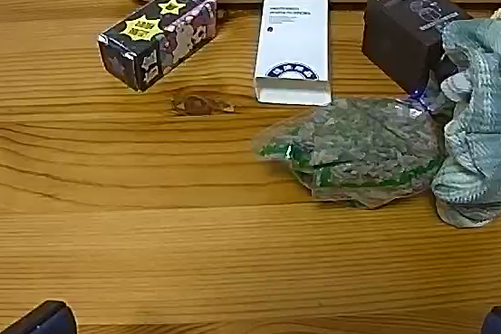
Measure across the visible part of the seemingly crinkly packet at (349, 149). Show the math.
Actual size ≈ 4.2 cm
Endpoints: (349, 97), (349, 205)
Apparent size = 205 - 97 = 108 px
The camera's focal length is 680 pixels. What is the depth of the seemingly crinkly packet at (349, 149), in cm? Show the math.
Distance from the camera = focal length * actual size / apparent size = 680 * 4.2 / 108 = 26.4 cm
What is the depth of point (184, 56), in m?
0.314
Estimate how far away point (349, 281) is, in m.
0.238
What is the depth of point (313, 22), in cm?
31.3
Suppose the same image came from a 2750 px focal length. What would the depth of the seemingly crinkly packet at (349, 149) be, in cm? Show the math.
Distance from the camera = focal length * actual size / apparent size = 2750 * 4.2 / 108 = 106.9 cm
